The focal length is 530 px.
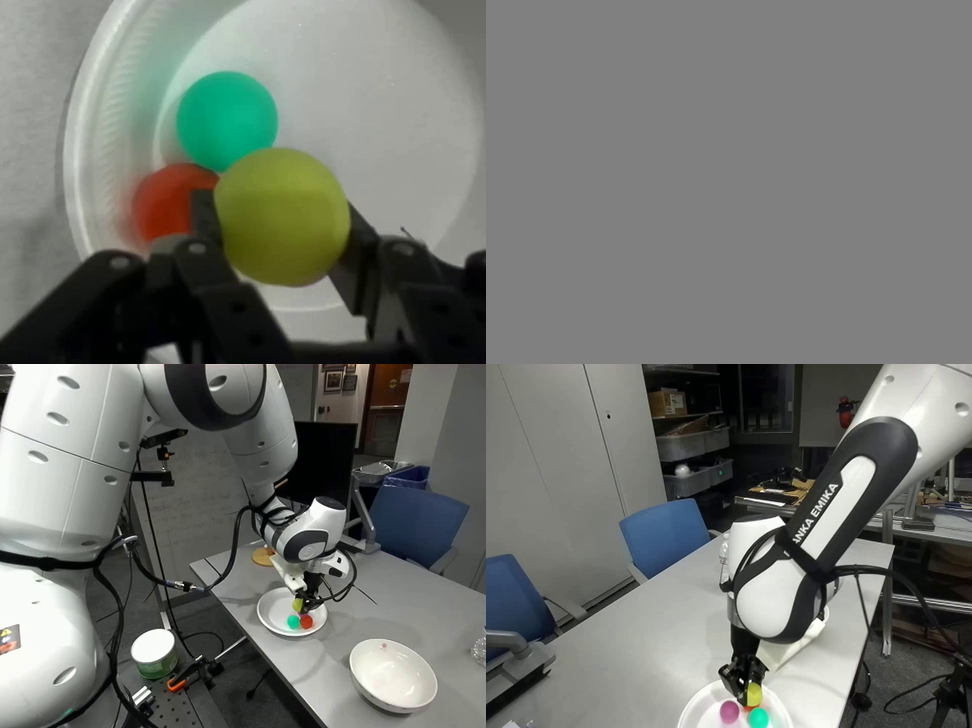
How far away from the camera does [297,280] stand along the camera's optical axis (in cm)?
15.9

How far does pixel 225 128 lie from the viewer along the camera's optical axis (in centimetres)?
20.5

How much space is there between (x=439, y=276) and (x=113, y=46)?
133mm

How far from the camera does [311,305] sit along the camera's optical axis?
26.5 cm

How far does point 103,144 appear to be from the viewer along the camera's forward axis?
20.3 cm

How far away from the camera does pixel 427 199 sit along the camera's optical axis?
0.886 feet

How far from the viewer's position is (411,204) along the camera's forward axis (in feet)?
0.88

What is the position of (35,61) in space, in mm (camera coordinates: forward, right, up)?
(203, -83, 49)

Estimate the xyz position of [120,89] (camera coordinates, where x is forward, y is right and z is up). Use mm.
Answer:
(201, -48, 36)

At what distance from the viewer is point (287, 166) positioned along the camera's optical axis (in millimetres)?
162

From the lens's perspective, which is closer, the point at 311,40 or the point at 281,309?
the point at 311,40

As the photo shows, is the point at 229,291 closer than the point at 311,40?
Yes

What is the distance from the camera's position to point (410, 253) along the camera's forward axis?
5.20 inches

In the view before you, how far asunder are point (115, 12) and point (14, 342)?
132 mm

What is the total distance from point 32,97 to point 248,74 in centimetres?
9.1

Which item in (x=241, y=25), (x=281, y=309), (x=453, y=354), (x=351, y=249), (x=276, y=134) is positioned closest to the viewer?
(x=453, y=354)

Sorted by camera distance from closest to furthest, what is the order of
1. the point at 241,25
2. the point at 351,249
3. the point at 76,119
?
the point at 351,249, the point at 76,119, the point at 241,25

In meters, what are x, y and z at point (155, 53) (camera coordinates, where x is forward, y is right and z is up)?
(0.206, -0.035, 0.051)

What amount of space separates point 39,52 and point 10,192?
6.1 centimetres

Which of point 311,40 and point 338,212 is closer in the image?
point 338,212

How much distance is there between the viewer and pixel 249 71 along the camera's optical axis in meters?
0.23

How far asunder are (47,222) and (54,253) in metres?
0.01

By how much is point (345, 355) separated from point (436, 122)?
18.5 centimetres
